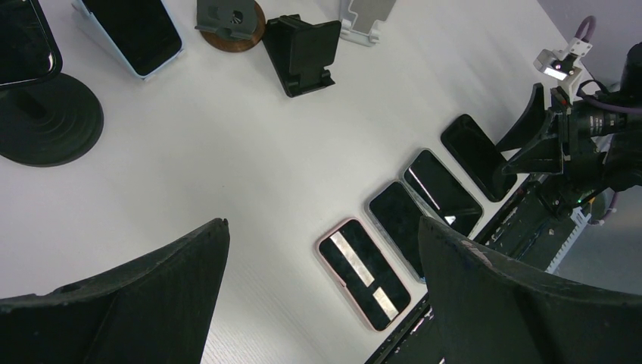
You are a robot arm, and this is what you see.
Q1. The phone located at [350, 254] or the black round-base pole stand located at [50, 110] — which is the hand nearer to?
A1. the phone

